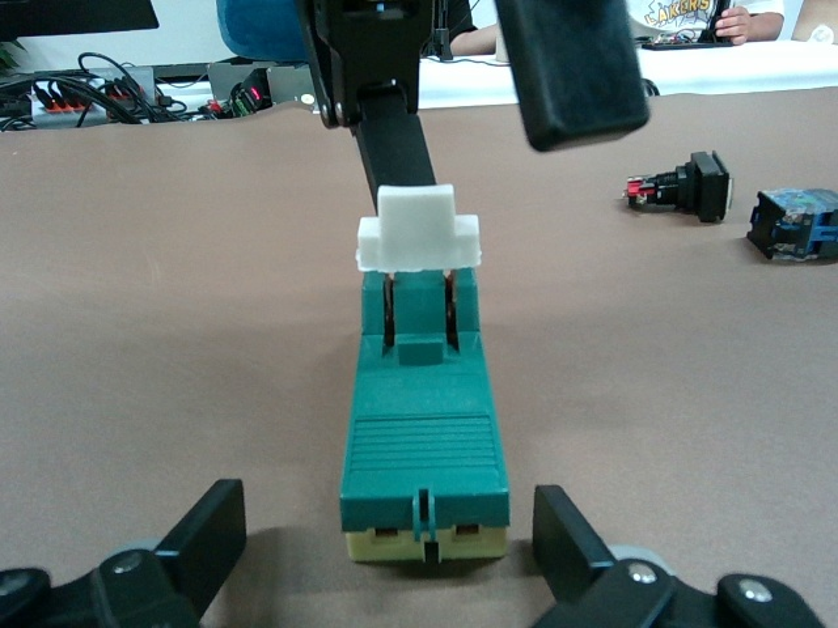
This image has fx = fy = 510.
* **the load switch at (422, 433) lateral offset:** right: 1 cm
